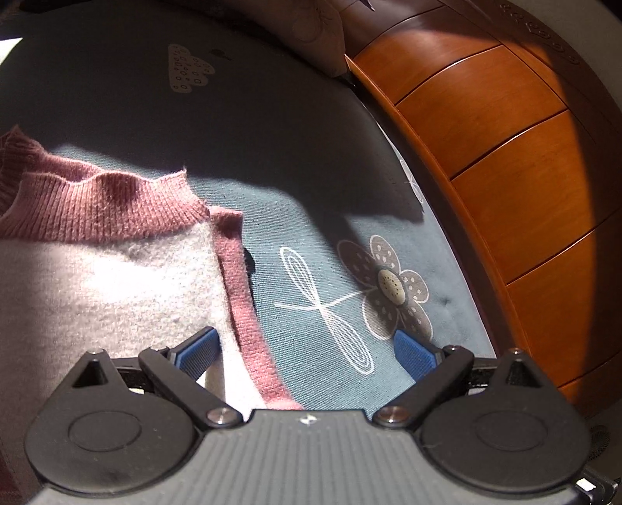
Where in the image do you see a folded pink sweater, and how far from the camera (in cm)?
(117, 280), 12.6 cm

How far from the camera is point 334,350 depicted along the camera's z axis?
0.222 m

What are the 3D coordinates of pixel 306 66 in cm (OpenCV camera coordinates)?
(-0.5, -47.3, 58.4)

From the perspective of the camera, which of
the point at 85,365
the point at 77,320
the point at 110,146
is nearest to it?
the point at 85,365

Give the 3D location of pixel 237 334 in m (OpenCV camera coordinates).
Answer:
(-0.041, 0.042, 0.162)

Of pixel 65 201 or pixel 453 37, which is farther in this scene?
pixel 453 37

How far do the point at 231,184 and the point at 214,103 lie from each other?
0.123m

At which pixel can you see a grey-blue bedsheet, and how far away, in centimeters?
[331,218], 31.6 centimeters

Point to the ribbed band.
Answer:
[97,202]

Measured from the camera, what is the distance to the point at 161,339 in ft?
0.421

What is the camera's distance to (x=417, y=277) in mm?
382

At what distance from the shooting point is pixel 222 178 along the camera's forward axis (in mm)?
232

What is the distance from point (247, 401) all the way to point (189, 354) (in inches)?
1.76

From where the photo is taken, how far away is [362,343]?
248 mm

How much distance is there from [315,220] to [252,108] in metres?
0.171

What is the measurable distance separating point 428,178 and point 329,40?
41.7 cm

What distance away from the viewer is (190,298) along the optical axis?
15.0cm

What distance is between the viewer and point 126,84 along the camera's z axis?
0.202 meters

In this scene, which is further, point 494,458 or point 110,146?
point 110,146

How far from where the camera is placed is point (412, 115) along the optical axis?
63.4cm
